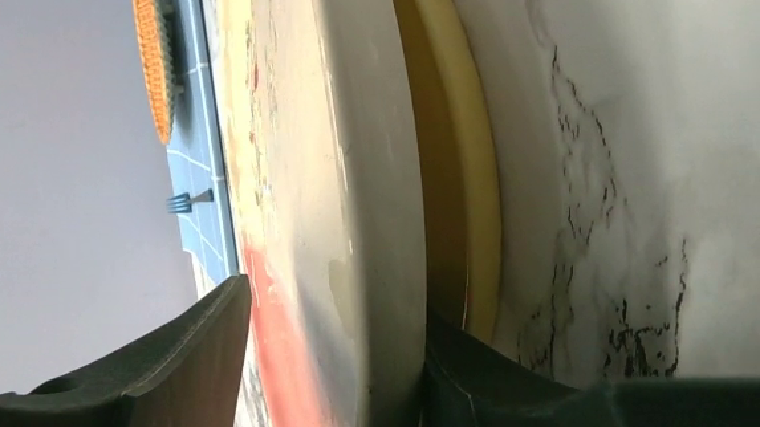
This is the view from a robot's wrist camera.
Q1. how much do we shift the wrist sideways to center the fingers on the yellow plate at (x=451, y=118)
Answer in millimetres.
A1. right: 31

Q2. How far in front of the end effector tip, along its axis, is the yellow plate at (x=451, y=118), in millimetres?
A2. 8

